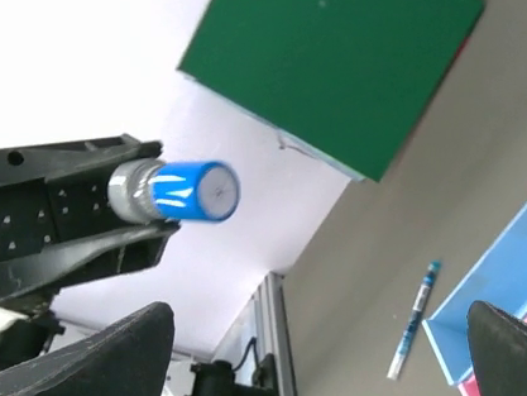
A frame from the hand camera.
Operator: What would you say the width of the grey-capped blue bottle at <148, 189> is in cm?
Robot: 2.4
Operator: Calculate the distance from the blue pen at <403, 347> to the grey-capped blue bottle at <148, 189>. (in cm)
Robot: 39.6
Operator: Say the depth of the grey-capped blue bottle at <148, 189>. (in cm)
Robot: 22.9
